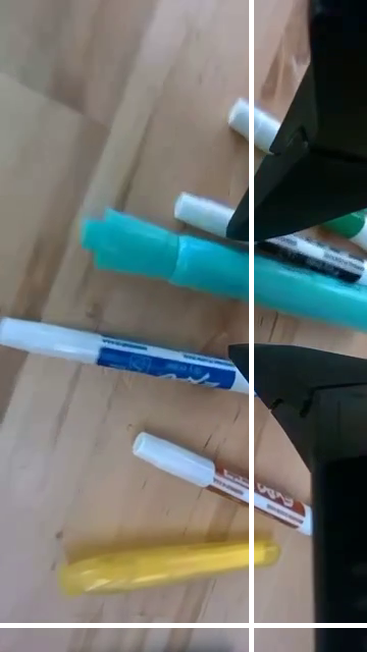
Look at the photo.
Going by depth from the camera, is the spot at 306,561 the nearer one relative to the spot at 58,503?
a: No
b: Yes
a: No

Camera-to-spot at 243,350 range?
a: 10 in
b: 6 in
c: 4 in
c: 4 in

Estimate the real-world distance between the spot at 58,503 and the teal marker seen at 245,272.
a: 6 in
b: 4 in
b: 4 in

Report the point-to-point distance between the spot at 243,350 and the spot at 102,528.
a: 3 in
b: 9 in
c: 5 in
a: 3 in

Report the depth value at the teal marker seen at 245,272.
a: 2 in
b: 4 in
b: 4 in

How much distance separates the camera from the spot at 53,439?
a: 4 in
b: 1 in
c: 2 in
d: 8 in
a: 4 in

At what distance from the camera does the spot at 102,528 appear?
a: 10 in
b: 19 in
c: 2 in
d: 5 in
d: 5 in

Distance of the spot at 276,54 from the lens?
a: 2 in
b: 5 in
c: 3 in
b: 5 in

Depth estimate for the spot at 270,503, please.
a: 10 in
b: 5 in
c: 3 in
b: 5 in

